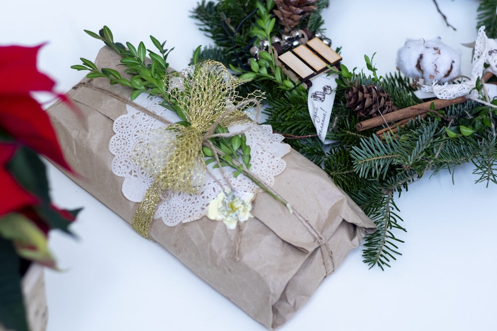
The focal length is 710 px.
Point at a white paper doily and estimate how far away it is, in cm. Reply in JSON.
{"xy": [210, 190], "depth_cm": 47.6}
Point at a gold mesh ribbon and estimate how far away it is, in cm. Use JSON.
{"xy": [188, 139], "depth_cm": 47.5}
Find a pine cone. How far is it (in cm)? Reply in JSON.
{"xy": [369, 100], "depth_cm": 51.0}
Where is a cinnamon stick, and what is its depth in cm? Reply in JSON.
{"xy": [407, 112], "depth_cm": 52.0}
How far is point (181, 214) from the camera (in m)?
0.479
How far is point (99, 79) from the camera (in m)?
0.526
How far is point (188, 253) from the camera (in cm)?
48.0
